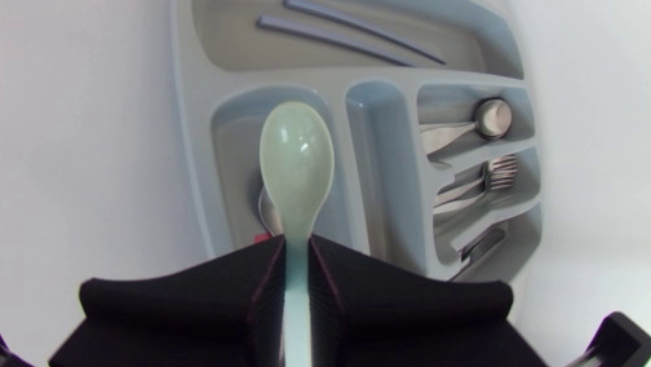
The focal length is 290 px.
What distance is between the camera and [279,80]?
126 mm

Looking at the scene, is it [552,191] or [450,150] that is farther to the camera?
[552,191]

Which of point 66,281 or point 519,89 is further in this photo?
point 519,89

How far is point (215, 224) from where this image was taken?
0.117 meters

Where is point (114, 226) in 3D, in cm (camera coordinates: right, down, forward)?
(-10.4, 2.4, 11.8)

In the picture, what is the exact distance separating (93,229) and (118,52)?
0.307 ft

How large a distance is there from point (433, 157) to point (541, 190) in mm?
184

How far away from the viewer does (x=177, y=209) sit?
0.136 metres

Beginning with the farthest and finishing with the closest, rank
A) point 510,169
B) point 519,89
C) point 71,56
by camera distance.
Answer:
1. point 510,169
2. point 519,89
3. point 71,56

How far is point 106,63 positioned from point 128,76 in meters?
0.016

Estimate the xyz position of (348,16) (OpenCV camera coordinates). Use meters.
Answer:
(0.019, -0.122, 0.191)

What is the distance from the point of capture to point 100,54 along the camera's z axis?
0.109 meters

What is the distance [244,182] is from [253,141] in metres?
0.023

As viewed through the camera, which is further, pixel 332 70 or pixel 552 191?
pixel 552 191

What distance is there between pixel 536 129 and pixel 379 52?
0.731 feet

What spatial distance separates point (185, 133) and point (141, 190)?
0.144 feet

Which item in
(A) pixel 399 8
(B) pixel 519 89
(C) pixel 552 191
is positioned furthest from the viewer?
(C) pixel 552 191

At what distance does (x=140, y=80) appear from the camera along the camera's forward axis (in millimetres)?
123

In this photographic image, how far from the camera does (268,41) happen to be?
16.1cm

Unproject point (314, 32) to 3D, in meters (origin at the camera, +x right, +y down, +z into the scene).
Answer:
(-0.006, -0.099, 0.175)

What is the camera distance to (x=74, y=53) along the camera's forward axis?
10.0 centimetres

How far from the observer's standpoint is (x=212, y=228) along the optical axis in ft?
0.382

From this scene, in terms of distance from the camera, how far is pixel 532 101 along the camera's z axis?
27.4 cm
